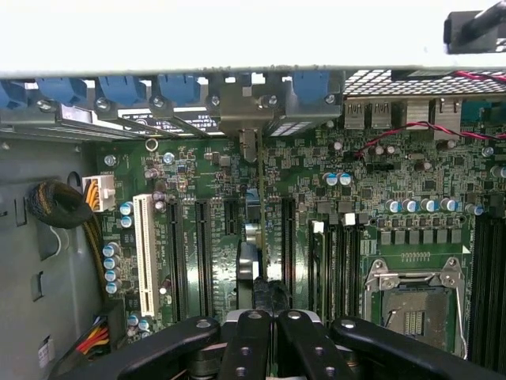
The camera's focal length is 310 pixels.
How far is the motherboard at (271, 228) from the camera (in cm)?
23.0
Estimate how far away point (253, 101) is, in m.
0.110
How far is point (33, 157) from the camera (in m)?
0.167
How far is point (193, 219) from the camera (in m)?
0.226
